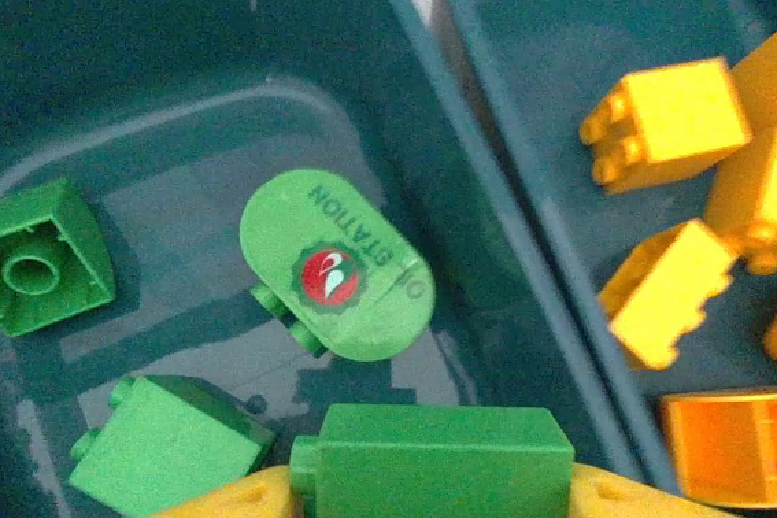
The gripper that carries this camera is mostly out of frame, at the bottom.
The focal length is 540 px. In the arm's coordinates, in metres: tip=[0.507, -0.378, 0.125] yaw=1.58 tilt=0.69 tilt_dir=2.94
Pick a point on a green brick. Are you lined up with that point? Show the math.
Green brick: pixel (441, 503)
Going straight down, the gripper lands at: (428, 497)
Error right in the image ≈ -0.001 m
Error up in the image ≈ 0.001 m
Image right, in the arm's axes = (cos(yaw), sin(yaw)) = (cos(1.58), sin(1.58)) = (-0.009, 1.000)
Image up, in the arm's axes = (-sin(yaw), cos(yaw)) = (-1.000, -0.009)
Move = error right × image right + error up × image up = -0.001 × (-0.009, 1.000) + 0.001 × (-1.000, -0.009) = (-0.001, -0.001) m
Target = tip + move = (0.507, -0.378) + (-0.001, -0.001) = (0.506, -0.379) m
Distance to move = √((-0.001)² + (-0.001)²) = 0.001 m
Lined up (within 0.02 m)? 0.001 < 0.02, so yes
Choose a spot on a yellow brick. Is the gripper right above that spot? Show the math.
Yellow brick: pixel (668, 121)
Going straight down, the gripper lands at: (428, 497)
Error right in the image ≈ 0.090 m
Error up in the image ≈ 0.107 m
Image right, in the arm's axes = (cos(yaw), sin(yaw)) = (cos(1.58), sin(1.58)) = (-0.009, 1.000)
Image up, in the arm's axes = (-sin(yaw), cos(yaw)) = (-1.000, -0.009)
Move = error right × image right + error up × image up = 0.090 × (-0.009, 1.000) + 0.107 × (-1.000, -0.009) = (-0.108, 0.089) m
Target = tip + move = (0.507, -0.378) + (-0.108, 0.089) = (0.399, -0.289) m
Distance to move = √((-0.108)² + 0.089²) = 0.140 m
Lined up (within 0.02 m)? 0.140 ≥ 0.02, so no
